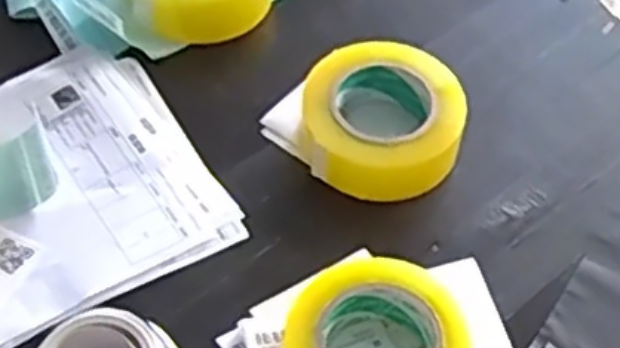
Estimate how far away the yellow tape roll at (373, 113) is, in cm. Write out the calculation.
Edge pixels: (301, 120), (467, 120)
True span ~ 13.3 cm
Span in pixels = 467 - 301 = 166 px
Focal length ~ 900 px
Distance = focal length * true span / span in pixels = 900 * 13.3 / 166 = 72.1 cm
